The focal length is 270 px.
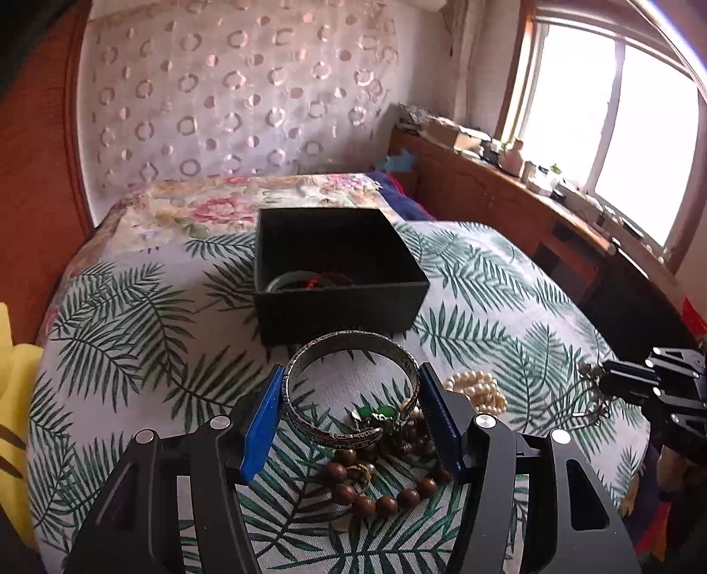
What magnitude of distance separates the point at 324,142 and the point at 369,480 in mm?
2130

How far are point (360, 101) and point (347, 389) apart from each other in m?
2.144

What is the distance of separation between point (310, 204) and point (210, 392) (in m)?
1.010

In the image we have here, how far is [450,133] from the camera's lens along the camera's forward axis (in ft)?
4.723

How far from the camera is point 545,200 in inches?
42.03

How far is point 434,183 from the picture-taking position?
1.671m

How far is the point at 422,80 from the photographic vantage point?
165.0 cm

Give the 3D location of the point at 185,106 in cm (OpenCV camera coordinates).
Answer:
(-111.5, -129.4, 119.5)

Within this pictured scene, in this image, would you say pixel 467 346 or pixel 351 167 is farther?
pixel 351 167

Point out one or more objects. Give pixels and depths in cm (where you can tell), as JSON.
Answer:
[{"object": "engraved silver bangle", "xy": [349, 389]}, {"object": "floral pillow", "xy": [230, 199], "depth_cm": 101.8}, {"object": "cluttered wooden sideboard", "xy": [530, 194], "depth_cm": 107.2}, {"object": "pearl strand", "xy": [480, 391]}, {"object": "black box", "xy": [336, 270], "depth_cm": 27.9}, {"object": "wooden bead bracelet", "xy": [380, 495]}]

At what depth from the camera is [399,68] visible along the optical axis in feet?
5.031

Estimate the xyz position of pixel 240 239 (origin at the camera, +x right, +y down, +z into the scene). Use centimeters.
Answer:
(-13.7, -7.5, 30.4)

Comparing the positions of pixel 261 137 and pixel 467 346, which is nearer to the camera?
pixel 467 346

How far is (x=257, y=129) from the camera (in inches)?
61.25

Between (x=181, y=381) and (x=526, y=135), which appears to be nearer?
(x=181, y=381)

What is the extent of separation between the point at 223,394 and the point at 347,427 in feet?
0.290

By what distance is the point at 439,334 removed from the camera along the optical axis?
0.241 meters

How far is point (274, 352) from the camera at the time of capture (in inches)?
7.88
